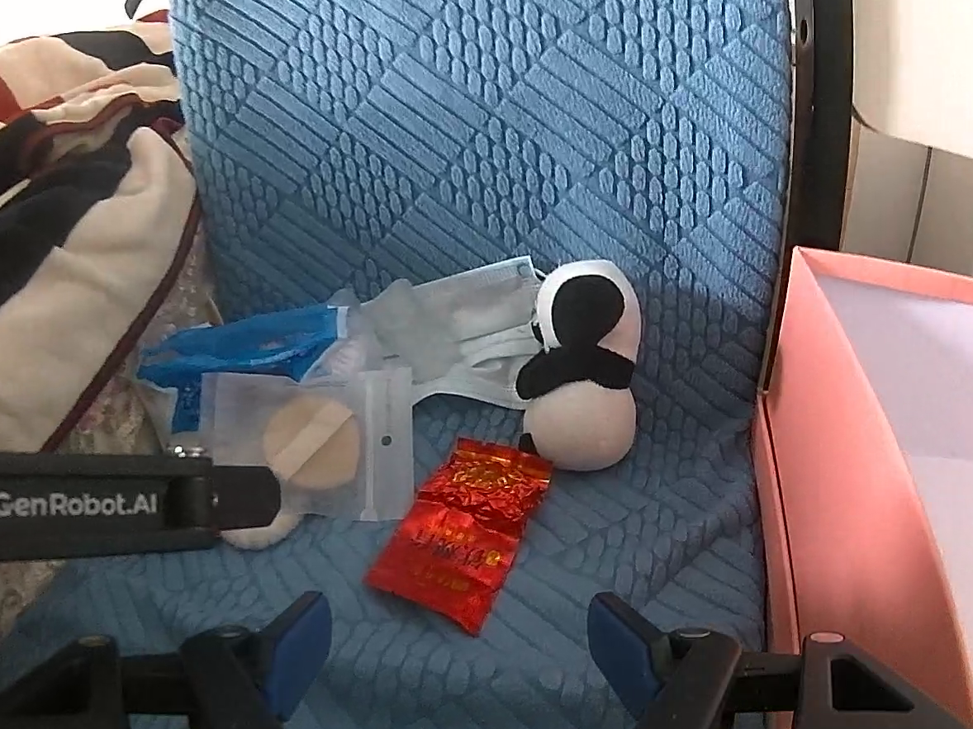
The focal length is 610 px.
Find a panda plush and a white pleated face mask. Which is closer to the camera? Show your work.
Panda plush: at (580, 418), depth: about 29.7 cm
White pleated face mask: at (465, 336), depth: about 38.0 cm
Comparison: 29.7 < 38.0
Closer: panda plush
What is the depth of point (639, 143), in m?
0.274
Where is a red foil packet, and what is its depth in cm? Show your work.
Position in the image: (451, 552)
Edge pixels: (414, 503), (516, 550)
Apparent size = sqrt((516 - 414)^2 + (550 - 503)^2) = 112 px
Physical size: about 5.7 cm
Depth = focal length * physical size / apparent size = 610 * 5.7 / 112 = 31.0 cm
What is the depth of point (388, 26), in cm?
27.2
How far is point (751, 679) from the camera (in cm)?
8.3
